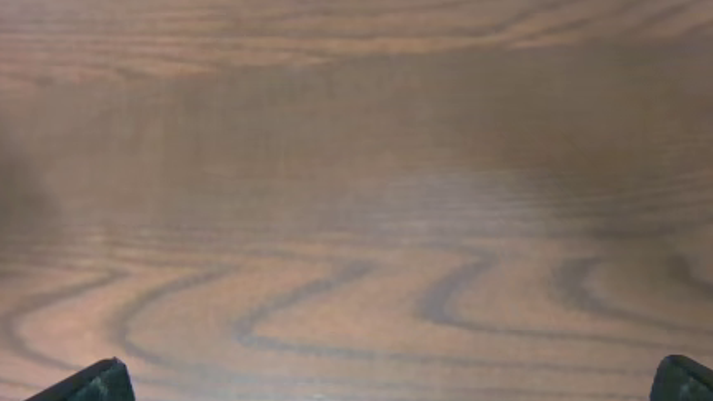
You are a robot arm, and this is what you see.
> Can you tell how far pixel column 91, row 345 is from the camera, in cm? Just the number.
40.7
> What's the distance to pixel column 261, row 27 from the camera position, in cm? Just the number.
48.4
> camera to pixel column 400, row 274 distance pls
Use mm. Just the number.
385
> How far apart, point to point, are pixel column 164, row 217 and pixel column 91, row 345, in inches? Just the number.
4.3
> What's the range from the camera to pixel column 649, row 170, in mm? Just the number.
379
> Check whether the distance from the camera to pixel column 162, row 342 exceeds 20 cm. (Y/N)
Y
